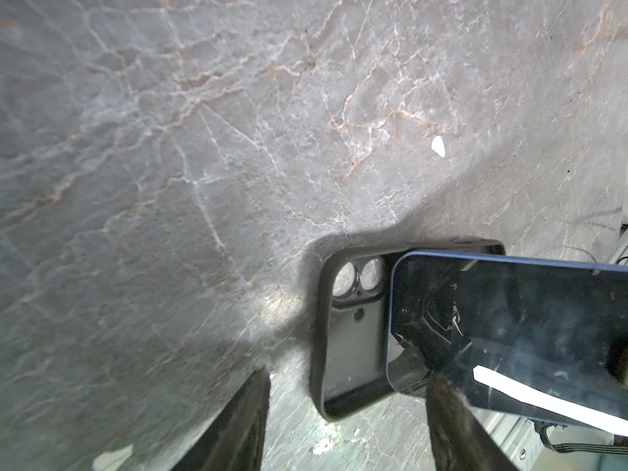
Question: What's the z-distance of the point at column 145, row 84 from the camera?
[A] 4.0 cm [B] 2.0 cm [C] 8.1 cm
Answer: [C] 8.1 cm

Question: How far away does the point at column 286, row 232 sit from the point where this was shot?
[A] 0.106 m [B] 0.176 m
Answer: [A] 0.106 m

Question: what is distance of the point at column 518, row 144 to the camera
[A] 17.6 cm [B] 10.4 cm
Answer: [A] 17.6 cm

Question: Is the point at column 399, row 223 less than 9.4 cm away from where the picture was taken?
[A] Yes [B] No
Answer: [B] No

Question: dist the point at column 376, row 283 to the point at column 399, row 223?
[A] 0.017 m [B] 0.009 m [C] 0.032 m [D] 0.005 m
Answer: [C] 0.032 m

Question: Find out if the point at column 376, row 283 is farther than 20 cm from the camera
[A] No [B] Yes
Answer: [A] No

